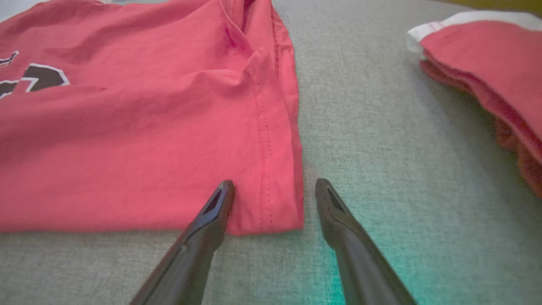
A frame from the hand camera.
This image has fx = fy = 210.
the spot at (335, 216) camera range: 82 mm
the spot at (240, 148)–the spot at (335, 216) distance: 58 mm
the spot at (111, 187) distance to camera: 101 mm
